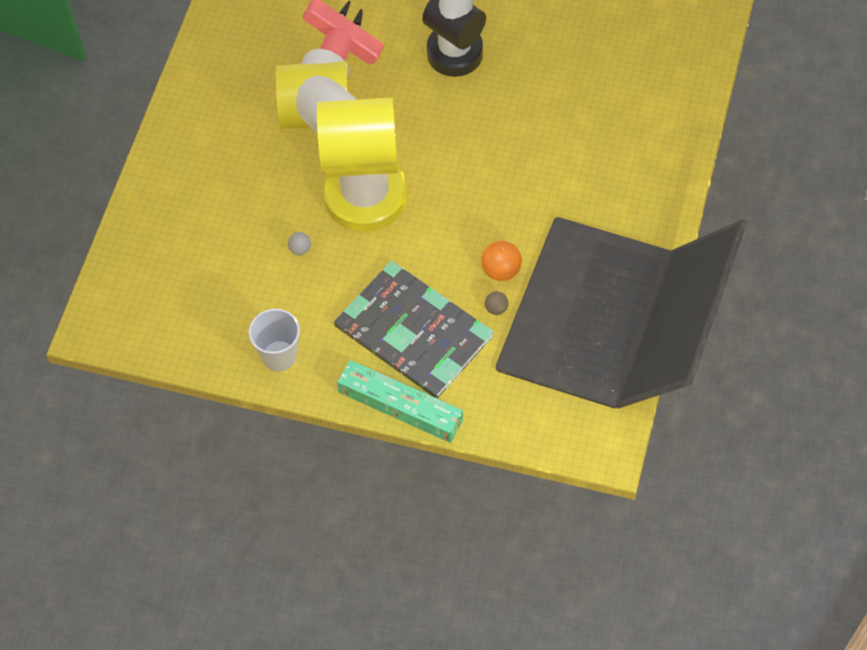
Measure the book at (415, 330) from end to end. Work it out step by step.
Physical span ≈ 22.3 cm
Opposite edges: (362, 292), (466, 366)
Span in the image = √((466 − 362)² + (366 − 292)²) = 128 px
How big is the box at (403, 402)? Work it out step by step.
Physical span ≈ 21.2 cm
Opposite edges: (341, 374), (458, 427)
Span in the image = √((458 − 341)² + (427 − 374)²) = 128 px
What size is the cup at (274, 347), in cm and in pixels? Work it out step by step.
Physical span ≈ 10.2 cm
Opposite edges: (274, 309), (274, 371)
Span in the image = 371 − 309 = 62 px
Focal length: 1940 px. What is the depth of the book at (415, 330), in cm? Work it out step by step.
Depth = focal length × physical span ÷ span in the image = 1940 × 22.3 ÷ 128 = 338.0 cm
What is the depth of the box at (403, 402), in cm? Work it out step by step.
Depth = focal length × physical span ÷ span in the image = 1940 × 21.2 ÷ 128 = 321.3 cm
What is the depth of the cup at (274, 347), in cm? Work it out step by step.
Depth = focal length × physical span ÷ span in the image = 1940 × 10.2 ÷ 62 = 319.2 cm
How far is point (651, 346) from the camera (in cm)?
316.2
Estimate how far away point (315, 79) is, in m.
3.252
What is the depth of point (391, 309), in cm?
324.7
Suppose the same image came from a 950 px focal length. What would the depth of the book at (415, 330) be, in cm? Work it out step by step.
Depth = focal length × physical span ÷ span in the image = 950 × 22.3 ÷ 128 = 165.5 cm
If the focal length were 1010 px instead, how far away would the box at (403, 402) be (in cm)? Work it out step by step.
Depth = focal length × physical span ÷ span in the image = 1010 × 21.2 ÷ 128 = 167.3 cm
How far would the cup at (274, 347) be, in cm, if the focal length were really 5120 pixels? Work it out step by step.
Depth = focal length × physical span ÷ span in the image = 5120 × 10.2 ÷ 62 = 842.3 cm
